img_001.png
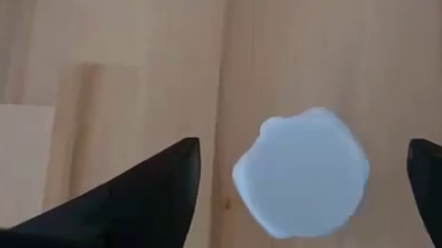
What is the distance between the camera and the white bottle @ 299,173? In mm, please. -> ~123 millimeters.
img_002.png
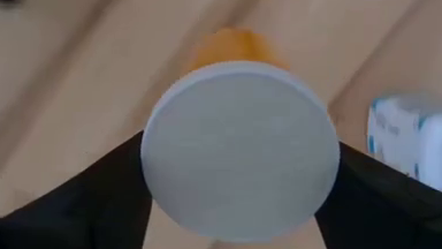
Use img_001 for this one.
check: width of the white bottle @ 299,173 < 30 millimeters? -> No.
